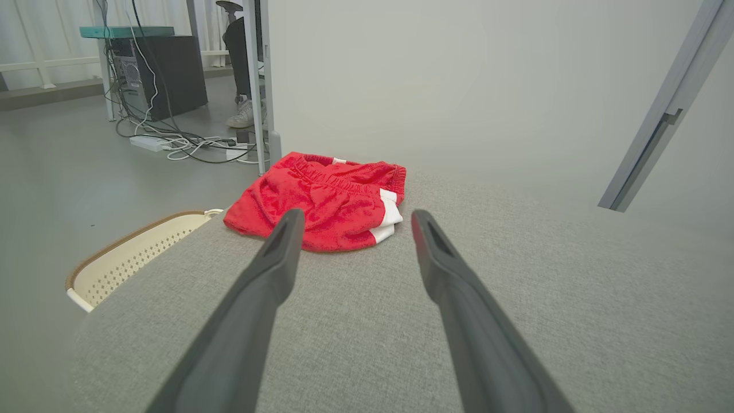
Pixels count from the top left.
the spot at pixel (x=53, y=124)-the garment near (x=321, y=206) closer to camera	garment near (x=321, y=206)
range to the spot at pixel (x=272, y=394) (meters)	0.179
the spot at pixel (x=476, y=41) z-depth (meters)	0.636
